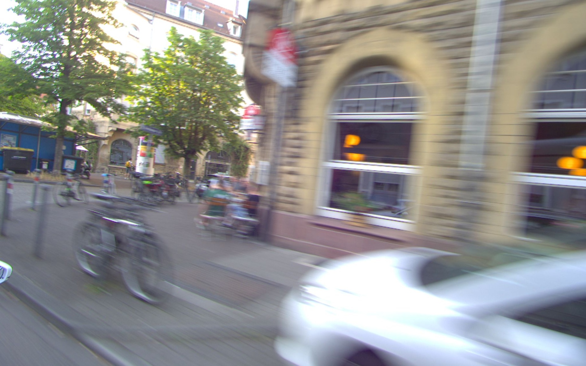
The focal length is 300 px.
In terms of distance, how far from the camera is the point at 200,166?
3226 centimetres

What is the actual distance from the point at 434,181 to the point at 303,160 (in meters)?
2.46

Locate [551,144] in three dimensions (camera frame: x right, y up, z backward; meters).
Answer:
(5.95, 1.05, -6.98)

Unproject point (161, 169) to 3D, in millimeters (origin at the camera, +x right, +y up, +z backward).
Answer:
(-13450, 2099, -30513)

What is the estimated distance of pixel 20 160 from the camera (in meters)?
16.0

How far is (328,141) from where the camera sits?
6.26m

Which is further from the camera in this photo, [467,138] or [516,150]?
[467,138]

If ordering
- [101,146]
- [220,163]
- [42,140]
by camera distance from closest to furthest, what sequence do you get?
1. [42,140]
2. [101,146]
3. [220,163]

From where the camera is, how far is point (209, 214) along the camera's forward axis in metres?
6.40

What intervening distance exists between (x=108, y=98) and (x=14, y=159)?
587 centimetres

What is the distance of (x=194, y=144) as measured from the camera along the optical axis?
73.9 feet

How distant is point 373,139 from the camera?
1062 cm

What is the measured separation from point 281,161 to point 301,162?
49cm

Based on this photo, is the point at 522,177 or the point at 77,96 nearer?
the point at 522,177

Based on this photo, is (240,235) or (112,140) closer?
(240,235)

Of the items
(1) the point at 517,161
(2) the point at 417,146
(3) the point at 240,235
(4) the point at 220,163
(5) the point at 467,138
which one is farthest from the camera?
(4) the point at 220,163

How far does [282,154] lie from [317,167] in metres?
0.86

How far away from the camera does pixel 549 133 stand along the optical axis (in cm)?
480

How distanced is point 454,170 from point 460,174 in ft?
0.36

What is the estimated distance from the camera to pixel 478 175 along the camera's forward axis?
4.61 meters

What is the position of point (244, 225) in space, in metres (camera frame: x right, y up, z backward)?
(-1.19, -0.78, -7.15)

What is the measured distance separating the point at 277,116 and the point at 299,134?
86 cm

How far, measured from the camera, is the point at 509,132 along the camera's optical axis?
4.46 metres
